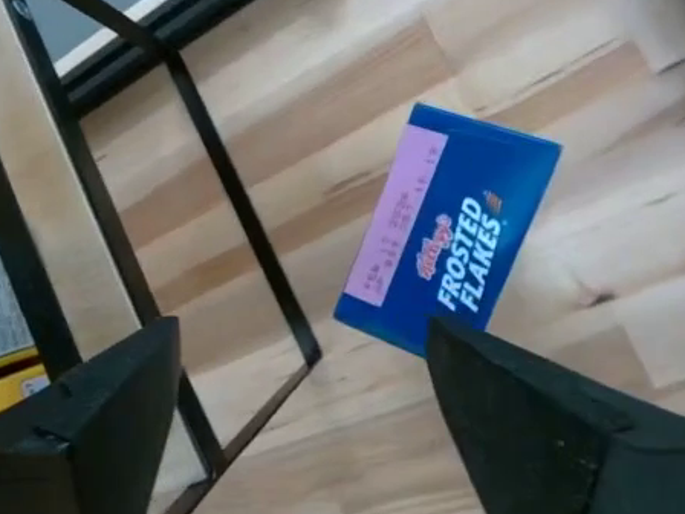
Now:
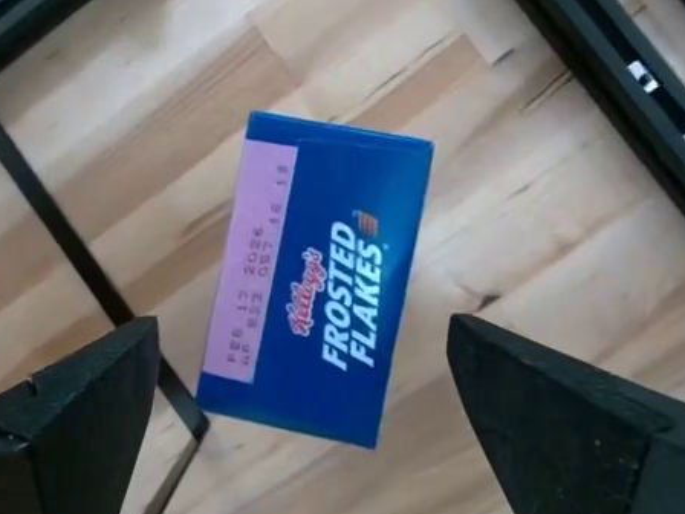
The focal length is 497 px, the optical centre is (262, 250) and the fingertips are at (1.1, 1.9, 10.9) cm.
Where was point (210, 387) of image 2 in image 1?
[347, 305]
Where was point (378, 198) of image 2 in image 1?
[506, 183]
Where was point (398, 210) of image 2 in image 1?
[521, 195]
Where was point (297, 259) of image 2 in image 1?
[431, 221]
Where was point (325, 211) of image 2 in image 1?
[461, 187]
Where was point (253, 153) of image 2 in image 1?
[411, 136]
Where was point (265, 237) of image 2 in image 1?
[409, 201]
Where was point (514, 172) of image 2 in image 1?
[659, 181]
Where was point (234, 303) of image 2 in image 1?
[377, 246]
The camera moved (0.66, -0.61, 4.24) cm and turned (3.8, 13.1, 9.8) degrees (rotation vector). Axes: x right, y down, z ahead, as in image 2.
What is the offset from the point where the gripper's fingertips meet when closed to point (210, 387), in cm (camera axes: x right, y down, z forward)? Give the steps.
Match in image 1: (347, 305)
Lens distortion: small
With the camera's turn undone = (347, 305) rotated by (-3.8, -13.1, -9.8) degrees = (244, 332)
Parallax in y = 332 - 387 = -55 px
Pixels from centre = 332 - 250 = 82 px
Depth = (focal length * move down - pixels from centre * move ahead) / parallax = (497 * (-0.61) - 82 * 4.24) / (-55) = (-303.17 - 347.68) / (-55) = -650.85 / (-55) = 11.8 cm
Right of the camera = (x - centre x) * depth / focal length = (210 - 262) * 11.8 / 497 = -1.2 cm
Down from the camera = (y - centre y) * depth / focal length = (387 - 250) * 11.8 / 497 = 3.3 cm
From the fingertips = (right, down, depth) - fingertips = (-1.2, 3.3, 11.8) - (1.1, 1.9, 10.9) = (-2.3, 1.4, 0.9) cm
If I closed now, would that point be between the fingertips? maybe
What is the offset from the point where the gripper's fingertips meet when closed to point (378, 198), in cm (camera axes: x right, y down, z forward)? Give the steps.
Match in image 1: (506, 183)
Lens distortion: small, but there's too little parallax to triangulate reliably
Depth: about 11.2 cm
Right of the camera = (x - centre x) * depth / focal length = (378 - 262) * 11.2 / 497 = 2.6 cm
Down from the camera = (y - centre y) * depth / focal length = (198 - 250) * 11.2 / 497 = -1.2 cm
From the fingertips = (right, down, depth) - fingertips = (2.6, -1.2, 11.2) - (1.1, 1.9, 10.9) = (1.5, -3.1, 0.3) cm
If I closed now, would that point be between the fingertips? no
